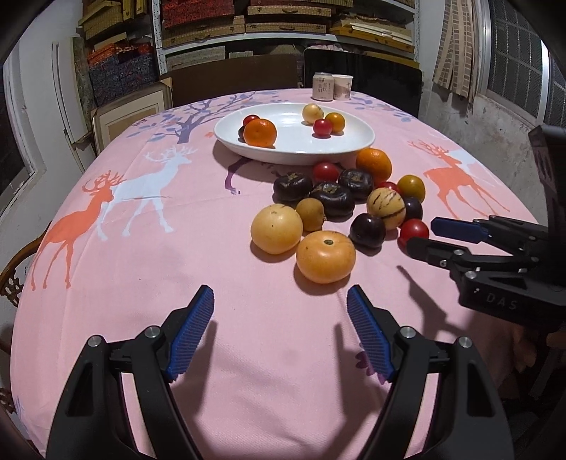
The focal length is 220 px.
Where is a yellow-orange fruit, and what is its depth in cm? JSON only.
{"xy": [325, 257], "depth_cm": 14.5}
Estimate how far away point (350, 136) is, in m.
0.339
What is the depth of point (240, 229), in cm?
20.3
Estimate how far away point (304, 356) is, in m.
0.121
